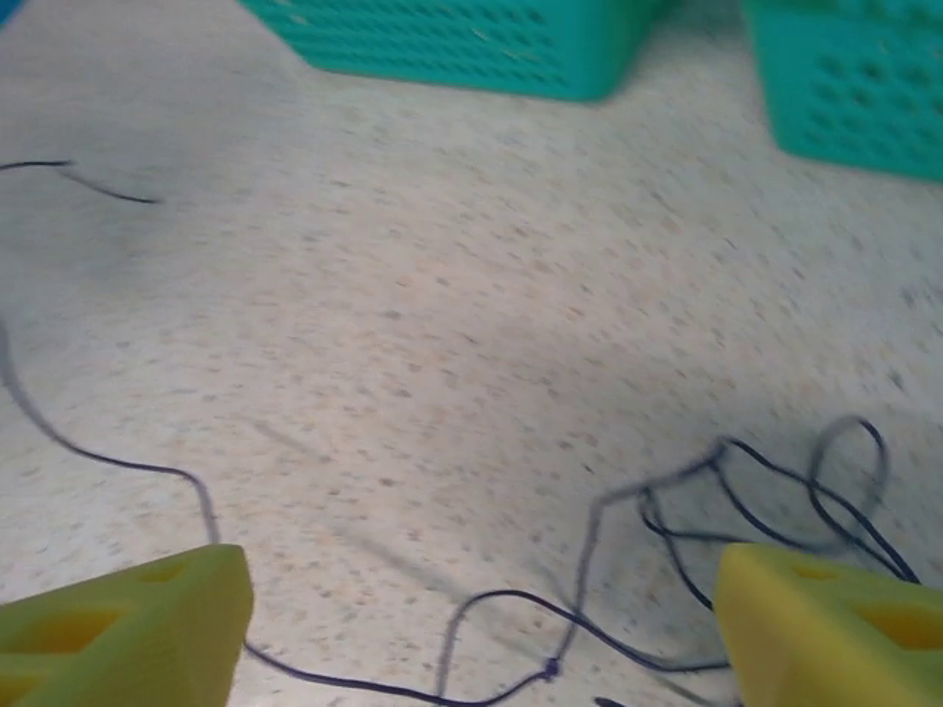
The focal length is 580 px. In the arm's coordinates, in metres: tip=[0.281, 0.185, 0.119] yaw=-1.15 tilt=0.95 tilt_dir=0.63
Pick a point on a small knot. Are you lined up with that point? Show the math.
Small knot: at (551, 669)
Where the gripper would land, going straight down: (574, 608)
Offset right in the picture ≈ -0.009 m
Offset up in the picture ≈ -0.017 m
Picture right, in the arm's axes = (cos(yaw), sin(yaw)) = (cos(-1.15), sin(-1.15)) = (0.408, -0.913)
Picture up, in the arm's axes = (-sin(yaw), cos(yaw)) = (0.913, 0.408)
Move = offset right * picture right + offset up * picture up = -0.009 * (0.408, -0.913) + (-0.017) * (0.913, 0.408) = (-0.019, 0.001) m
Goal = tip + move = (0.281, 0.185) + (-0.019, 0.001) = (0.262, 0.186) m
Length of the move = sqrt((-0.019)^2 + 0.001^2) = 0.019 m
Lined up (within 0.02 m)? 0.019 < 0.02, so yes
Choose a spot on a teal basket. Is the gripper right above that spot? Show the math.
Teal basket: at (568, 50)
Where the gripper would land, going straight down: (574, 608)
Offset right in the picture ≈ 0.020 m
Offset up in the picture ≈ 0.205 m
Picture right, in the arm's axes = (cos(yaw), sin(yaw)) = (cos(-1.15), sin(-1.15)) = (0.408, -0.913)
Picture up, in the arm's axes = (-sin(yaw), cos(yaw)) = (0.913, 0.408)
Move = offset right * picture right + offset up * picture up = 0.020 * (0.408, -0.913) + 0.205 * (0.913, 0.408) = (0.195, 0.065) m
Goal = tip + move = (0.281, 0.185) + (0.195, 0.065) = (0.476, 0.250) m
Length of the move = sqrt(0.195^2 + 0.065^2) = 0.206 m
Lined up (within 0.02 m)? 0.206 >= 0.02, so no
